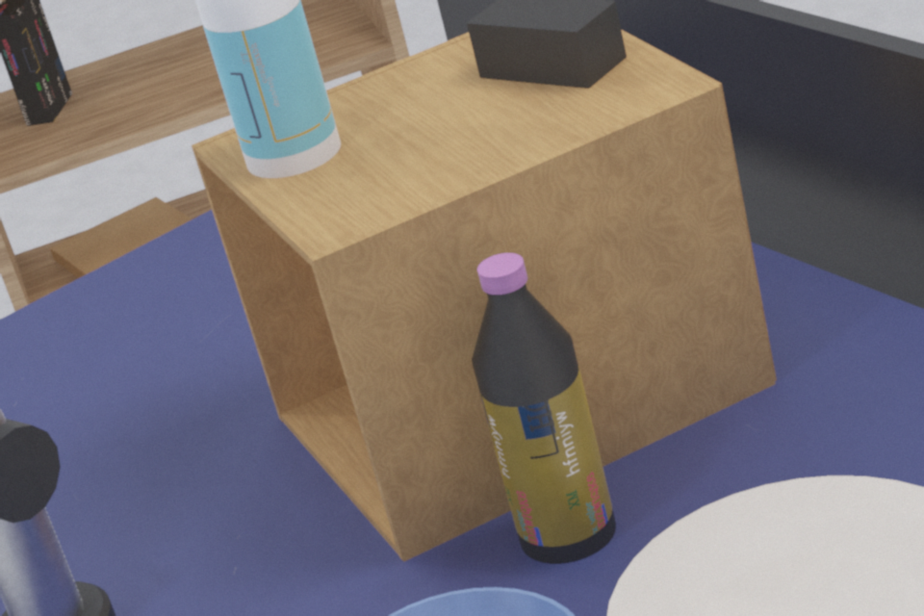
Operator: open gripper how much for the bottle at (539, 421)?
Robot: Approximately 0.2ft.
Operator: How far from the camera would you say the box at (548, 41) is?
Robot: Approximately 5.0ft.
